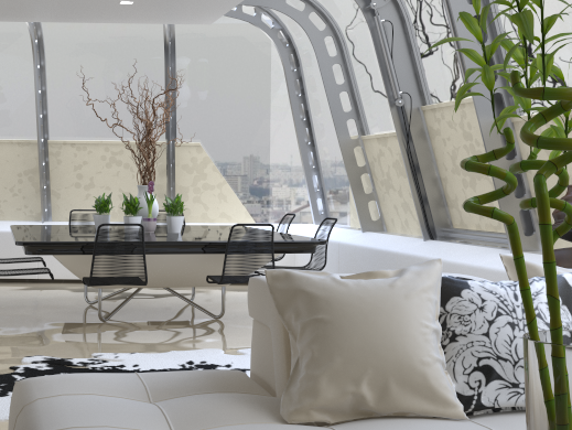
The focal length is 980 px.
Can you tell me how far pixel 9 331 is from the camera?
7860 mm

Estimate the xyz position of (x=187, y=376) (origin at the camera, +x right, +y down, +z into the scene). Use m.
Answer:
(-0.37, 0.60, 3.63)

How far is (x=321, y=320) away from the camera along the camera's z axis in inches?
123

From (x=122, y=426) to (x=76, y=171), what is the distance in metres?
9.29

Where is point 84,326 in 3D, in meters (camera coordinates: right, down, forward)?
(-1.69, 0.94, 8.17)

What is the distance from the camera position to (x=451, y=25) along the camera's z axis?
7292 mm

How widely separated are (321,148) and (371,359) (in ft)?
28.9

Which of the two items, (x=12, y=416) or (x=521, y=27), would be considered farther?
(x=12, y=416)

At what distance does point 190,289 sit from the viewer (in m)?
11.2

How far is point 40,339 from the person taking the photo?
7498 mm

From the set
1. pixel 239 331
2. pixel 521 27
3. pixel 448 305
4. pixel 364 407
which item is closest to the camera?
pixel 521 27

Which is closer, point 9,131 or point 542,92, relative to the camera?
point 542,92

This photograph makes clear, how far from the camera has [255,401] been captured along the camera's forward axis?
3.22 metres

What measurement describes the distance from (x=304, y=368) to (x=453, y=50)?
17.6 feet

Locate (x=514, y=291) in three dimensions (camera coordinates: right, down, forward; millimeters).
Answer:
(764, 257, 3301)

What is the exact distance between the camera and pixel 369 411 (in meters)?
3.07

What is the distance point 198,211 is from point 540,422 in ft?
34.7

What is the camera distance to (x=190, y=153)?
1190 cm

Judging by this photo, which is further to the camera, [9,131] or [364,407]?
[9,131]

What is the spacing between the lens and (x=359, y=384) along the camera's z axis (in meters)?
3.02

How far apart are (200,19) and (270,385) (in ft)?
22.8

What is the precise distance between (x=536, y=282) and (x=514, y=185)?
1.64 metres

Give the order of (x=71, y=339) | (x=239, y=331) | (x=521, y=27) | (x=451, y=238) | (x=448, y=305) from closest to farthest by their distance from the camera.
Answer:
(x=521, y=27), (x=448, y=305), (x=71, y=339), (x=239, y=331), (x=451, y=238)
